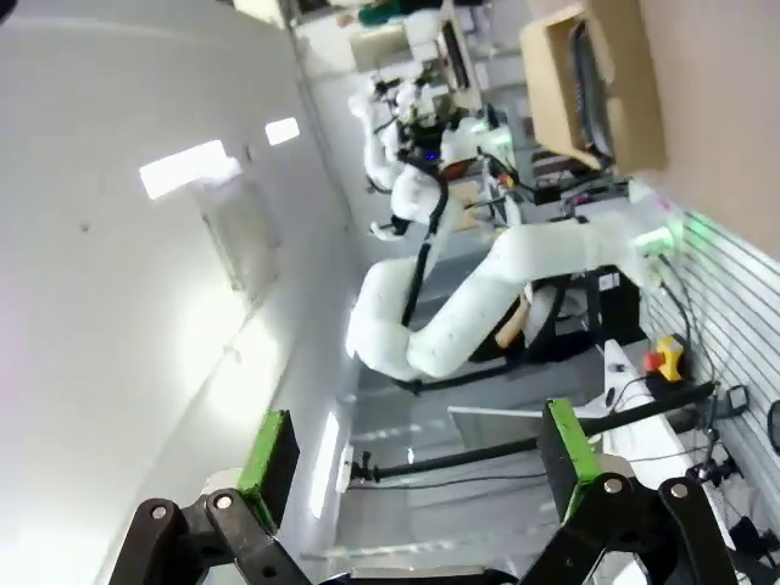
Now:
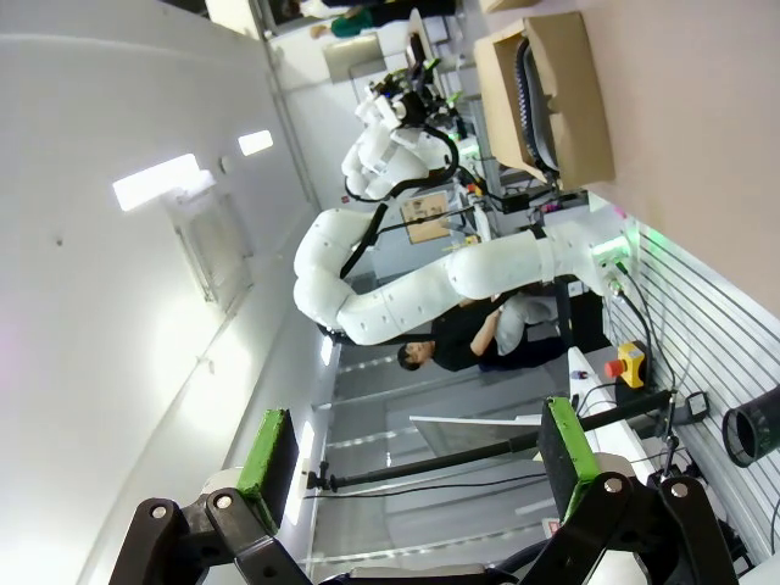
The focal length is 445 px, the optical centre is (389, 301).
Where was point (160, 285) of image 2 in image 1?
[187, 273]
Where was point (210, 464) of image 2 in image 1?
[235, 455]
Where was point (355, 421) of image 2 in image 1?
[379, 412]
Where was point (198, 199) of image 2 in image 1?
[225, 187]
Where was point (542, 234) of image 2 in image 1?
[587, 223]
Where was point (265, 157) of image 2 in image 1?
[291, 146]
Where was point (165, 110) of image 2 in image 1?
[191, 98]
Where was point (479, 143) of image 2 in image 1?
[511, 133]
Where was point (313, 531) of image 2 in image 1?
[336, 525]
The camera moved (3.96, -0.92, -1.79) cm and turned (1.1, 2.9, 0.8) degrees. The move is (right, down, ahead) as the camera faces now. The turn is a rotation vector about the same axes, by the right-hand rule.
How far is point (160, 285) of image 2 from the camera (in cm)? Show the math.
In image 1: (187, 273)
Lens distortion: too large to triangulate
Depth ≈ 228.9 cm
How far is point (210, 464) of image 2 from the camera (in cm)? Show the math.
In image 1: (235, 455)
Lens distortion: too large to triangulate
Depth ≈ 227.3 cm
